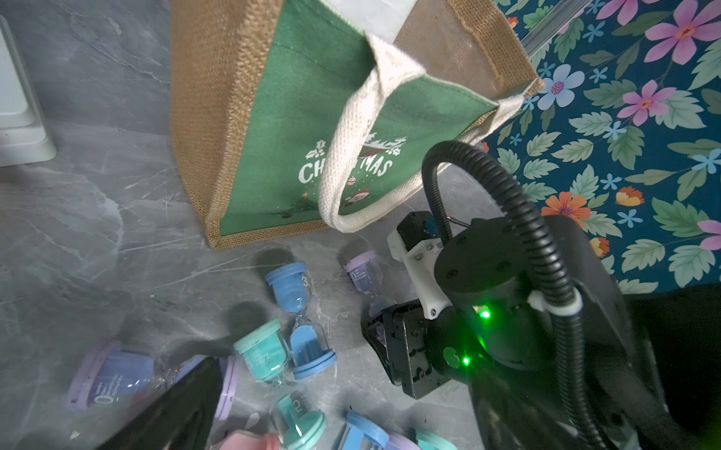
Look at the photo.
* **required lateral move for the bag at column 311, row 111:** left
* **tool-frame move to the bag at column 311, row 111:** 0.023 m left, 0.077 m up, 0.105 m forward
